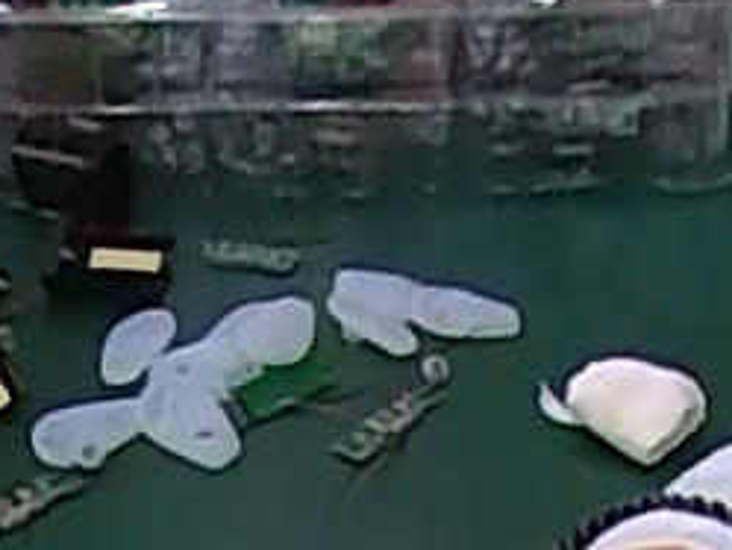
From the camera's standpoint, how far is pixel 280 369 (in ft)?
1.72

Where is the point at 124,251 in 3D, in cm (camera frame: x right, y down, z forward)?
(-8.5, -0.8, 58.5)

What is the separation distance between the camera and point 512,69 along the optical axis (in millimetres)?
624

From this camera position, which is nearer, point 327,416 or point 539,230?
point 327,416

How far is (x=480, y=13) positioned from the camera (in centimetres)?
61.9

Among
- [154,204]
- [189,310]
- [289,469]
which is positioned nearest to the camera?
[289,469]

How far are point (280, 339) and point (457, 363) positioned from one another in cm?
5.7

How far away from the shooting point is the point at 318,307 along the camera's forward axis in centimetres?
54.7

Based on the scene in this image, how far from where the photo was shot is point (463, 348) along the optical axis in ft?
1.77

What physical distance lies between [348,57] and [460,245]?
0.09 metres

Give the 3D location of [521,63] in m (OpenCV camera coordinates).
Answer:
(0.059, -0.080, 0.623)

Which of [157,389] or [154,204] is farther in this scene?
[154,204]

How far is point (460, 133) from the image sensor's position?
2.089 ft

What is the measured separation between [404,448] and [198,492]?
6.3 centimetres

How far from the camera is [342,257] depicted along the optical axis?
58.4 cm

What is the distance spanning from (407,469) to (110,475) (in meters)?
0.09

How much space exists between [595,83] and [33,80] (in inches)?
8.32

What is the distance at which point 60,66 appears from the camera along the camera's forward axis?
0.61 m

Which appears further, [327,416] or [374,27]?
[374,27]

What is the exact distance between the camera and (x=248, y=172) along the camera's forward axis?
646 mm

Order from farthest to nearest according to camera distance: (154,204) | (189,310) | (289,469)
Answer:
(154,204) > (189,310) > (289,469)

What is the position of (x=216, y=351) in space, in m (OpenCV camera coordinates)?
(-0.048, 0.024, 0.529)

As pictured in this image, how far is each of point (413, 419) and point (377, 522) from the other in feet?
0.14
